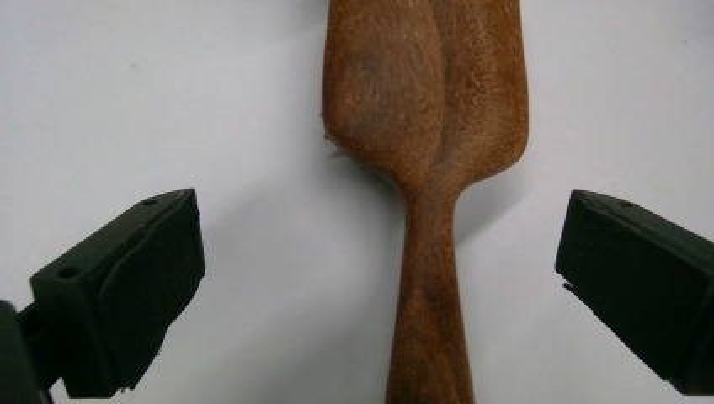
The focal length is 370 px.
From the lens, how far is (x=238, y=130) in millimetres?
165

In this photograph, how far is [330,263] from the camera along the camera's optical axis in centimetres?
14.6

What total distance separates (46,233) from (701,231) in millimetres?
284

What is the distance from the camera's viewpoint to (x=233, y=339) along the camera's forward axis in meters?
0.131

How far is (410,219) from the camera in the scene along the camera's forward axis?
12.7 cm

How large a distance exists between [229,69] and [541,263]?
170mm

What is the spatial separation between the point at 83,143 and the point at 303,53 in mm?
108

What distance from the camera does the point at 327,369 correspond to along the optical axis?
0.431 feet

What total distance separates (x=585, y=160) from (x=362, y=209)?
0.381 feet

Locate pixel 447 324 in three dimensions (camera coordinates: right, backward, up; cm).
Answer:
(2.9, -11.7, -3.9)

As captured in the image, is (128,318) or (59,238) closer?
(128,318)

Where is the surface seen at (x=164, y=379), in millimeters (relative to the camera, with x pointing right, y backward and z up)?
(-66, -124, -61)

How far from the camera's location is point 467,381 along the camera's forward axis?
0.114 meters

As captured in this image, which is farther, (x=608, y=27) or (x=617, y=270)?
(x=608, y=27)

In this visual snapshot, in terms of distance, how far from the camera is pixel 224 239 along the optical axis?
0.476 feet

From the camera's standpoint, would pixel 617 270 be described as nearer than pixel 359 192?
Yes

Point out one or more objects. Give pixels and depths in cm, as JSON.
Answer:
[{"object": "brush", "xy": [428, 101], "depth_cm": 13.2}]

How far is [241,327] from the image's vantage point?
13.3cm
